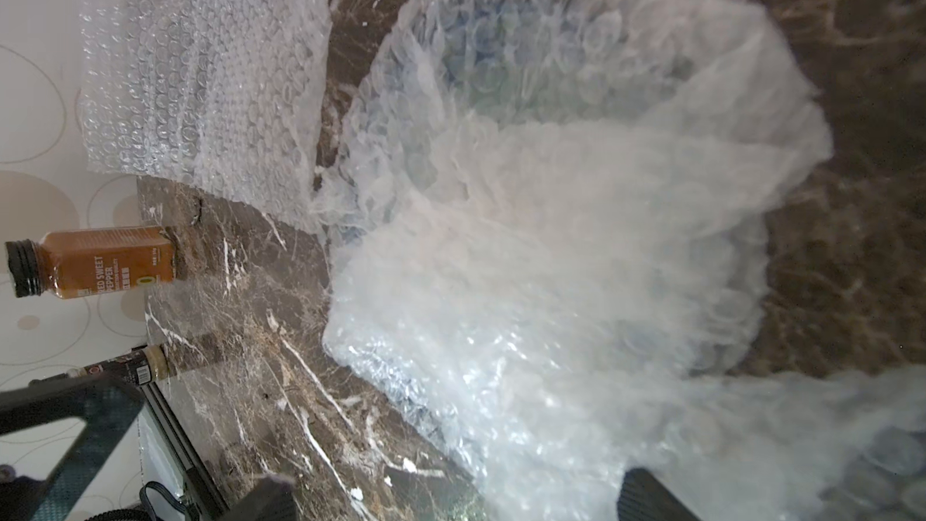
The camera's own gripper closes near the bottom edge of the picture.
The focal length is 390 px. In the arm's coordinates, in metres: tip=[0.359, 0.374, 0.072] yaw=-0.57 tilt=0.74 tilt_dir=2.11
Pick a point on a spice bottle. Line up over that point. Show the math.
Spice bottle: at (90, 261)
Spot straight below the gripper: (509, 447)
Offset right in the picture ≈ -0.389 m
Offset up in the picture ≈ 0.017 m
Picture right, in the arm's axes = (cos(yaw), sin(yaw)) = (cos(-0.57), sin(-0.57)) = (0.842, -0.540)
Picture up, in the arm's axes = (-sin(yaw), cos(yaw)) = (0.540, 0.842)
Move = offset right × picture right + offset up × picture up = -0.389 × (0.842, -0.540) + 0.017 × (0.540, 0.842) = (-0.318, 0.224) m
New position = tip + move = (0.359, 0.374) + (-0.318, 0.224) = (0.041, 0.598) m
Distance to move = √((-0.318)² + 0.224²) = 0.389 m
Lined up before moving (within 0.02 m)? 0.389 ≥ 0.02, so no
